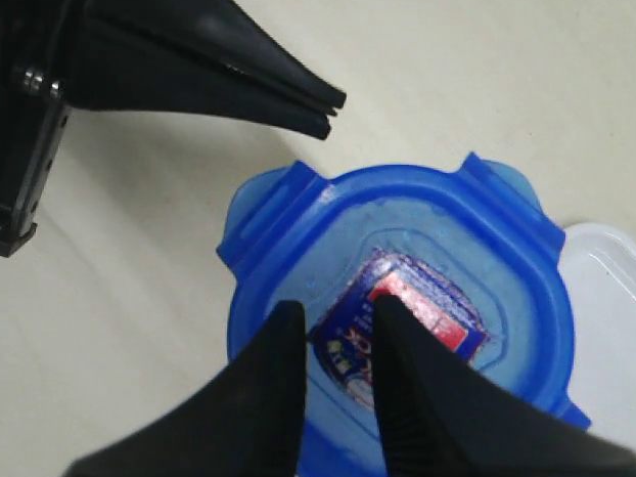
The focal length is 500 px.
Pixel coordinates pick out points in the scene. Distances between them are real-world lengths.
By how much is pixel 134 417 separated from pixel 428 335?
9.88 inches

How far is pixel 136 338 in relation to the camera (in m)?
0.297

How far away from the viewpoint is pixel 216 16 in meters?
0.127

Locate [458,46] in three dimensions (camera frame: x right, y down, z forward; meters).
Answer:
(0.087, -0.119, 0.311)

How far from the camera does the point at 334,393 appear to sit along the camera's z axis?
129mm

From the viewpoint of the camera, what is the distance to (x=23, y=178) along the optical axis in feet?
0.469

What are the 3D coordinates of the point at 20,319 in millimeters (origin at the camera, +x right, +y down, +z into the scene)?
(-170, 46, 294)

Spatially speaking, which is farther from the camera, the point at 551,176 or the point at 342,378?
the point at 551,176

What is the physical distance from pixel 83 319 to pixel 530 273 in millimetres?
255

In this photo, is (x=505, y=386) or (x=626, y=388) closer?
(x=505, y=386)

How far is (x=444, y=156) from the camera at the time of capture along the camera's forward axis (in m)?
0.309

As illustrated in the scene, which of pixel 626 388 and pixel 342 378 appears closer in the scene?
pixel 342 378

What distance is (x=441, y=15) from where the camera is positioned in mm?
311

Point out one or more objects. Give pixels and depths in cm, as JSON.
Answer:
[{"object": "blue lid", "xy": [503, 269], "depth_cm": 13.1}, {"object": "red-and-blue sticker", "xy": [432, 315], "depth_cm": 12.9}]

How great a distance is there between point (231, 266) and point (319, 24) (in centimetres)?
22.6

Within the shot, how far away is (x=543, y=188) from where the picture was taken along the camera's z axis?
0.312 m

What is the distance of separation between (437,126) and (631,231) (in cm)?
13.6

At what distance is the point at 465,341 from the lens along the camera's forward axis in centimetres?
12.9
